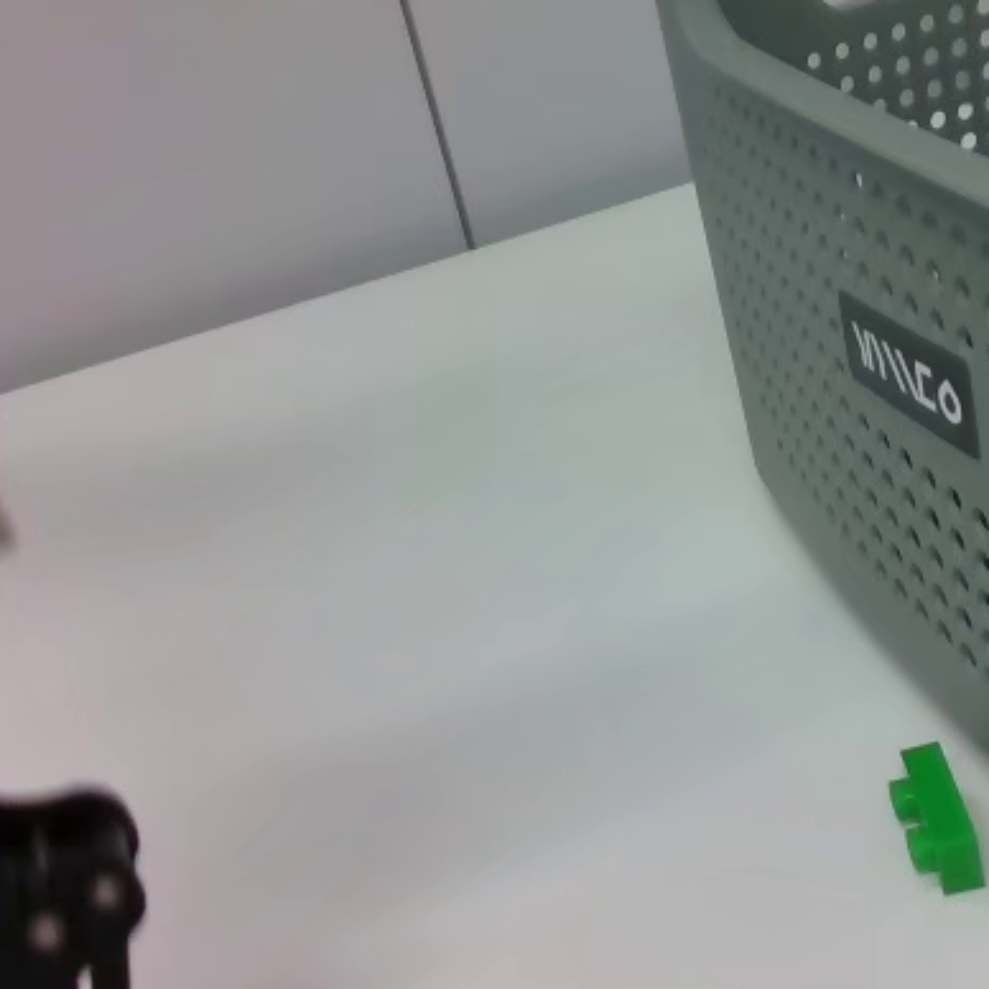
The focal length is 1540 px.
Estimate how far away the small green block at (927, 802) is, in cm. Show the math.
True size ≈ 3.3 cm
Edge pixels: (909, 749), (959, 891)
Size in pixels = √((959 - 909)² + (891 - 749)²) = 151 px
Distance from the camera = focal length × true size / size in pixels = 1540 × 3.3 / 151 = 33.7 cm
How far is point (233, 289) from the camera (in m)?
0.694
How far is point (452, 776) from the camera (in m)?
0.392
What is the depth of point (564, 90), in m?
0.713
